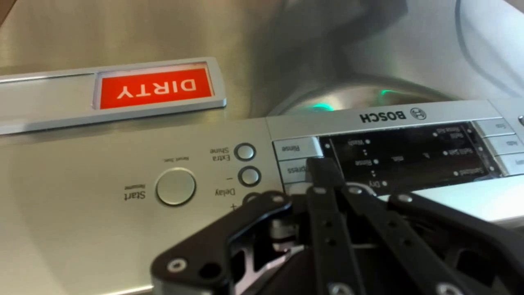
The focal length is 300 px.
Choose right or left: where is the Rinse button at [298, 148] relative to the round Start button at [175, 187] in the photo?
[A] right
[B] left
[A] right
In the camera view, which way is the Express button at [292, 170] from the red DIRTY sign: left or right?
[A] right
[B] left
[A] right
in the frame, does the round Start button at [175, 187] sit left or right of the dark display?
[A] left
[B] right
[A] left
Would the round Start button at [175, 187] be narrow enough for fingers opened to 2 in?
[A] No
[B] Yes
[B] Yes
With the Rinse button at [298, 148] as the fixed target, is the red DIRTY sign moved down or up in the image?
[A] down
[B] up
[A] down
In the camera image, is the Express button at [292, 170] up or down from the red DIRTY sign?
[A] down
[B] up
[A] down
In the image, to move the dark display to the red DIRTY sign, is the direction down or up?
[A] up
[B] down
[A] up
